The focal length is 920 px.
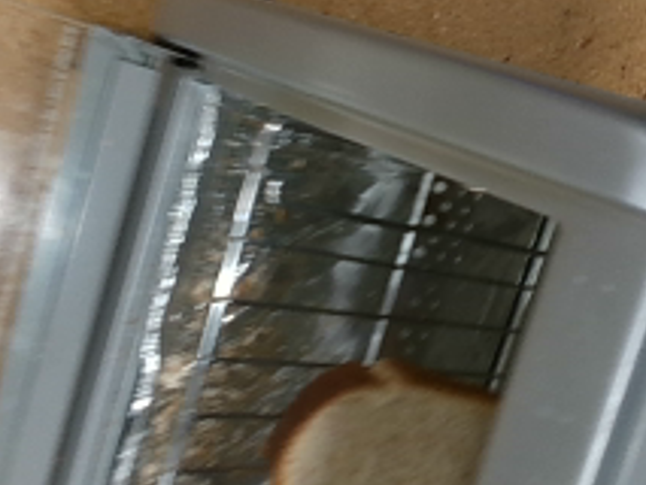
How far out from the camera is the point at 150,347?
308mm

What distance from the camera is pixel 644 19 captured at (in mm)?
521

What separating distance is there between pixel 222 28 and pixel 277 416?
17.5cm

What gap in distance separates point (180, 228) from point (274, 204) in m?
0.051

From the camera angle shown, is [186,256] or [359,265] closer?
[186,256]

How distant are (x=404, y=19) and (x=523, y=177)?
246mm

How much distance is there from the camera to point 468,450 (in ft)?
1.072

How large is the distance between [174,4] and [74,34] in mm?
33

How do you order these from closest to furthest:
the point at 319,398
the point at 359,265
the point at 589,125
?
1. the point at 589,125
2. the point at 319,398
3. the point at 359,265

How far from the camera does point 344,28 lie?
23.0 centimetres

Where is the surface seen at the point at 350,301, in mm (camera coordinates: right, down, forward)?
(11, 24, 378)

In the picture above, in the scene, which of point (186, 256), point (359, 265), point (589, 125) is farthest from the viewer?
point (359, 265)

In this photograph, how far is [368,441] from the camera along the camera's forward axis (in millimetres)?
297

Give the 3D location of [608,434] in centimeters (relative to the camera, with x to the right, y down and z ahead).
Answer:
(6.1, 4.1, 19.6)

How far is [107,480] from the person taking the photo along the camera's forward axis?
12.53 inches

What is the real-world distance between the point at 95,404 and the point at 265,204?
0.090m

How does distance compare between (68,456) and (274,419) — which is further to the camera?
(274,419)

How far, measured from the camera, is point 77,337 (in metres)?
0.313

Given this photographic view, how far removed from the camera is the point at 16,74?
344 millimetres

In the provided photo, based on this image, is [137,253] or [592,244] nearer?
[592,244]

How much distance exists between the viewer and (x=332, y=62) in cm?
23.0

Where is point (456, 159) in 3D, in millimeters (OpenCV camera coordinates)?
(31, -19, 210)

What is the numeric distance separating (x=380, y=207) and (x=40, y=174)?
133 mm
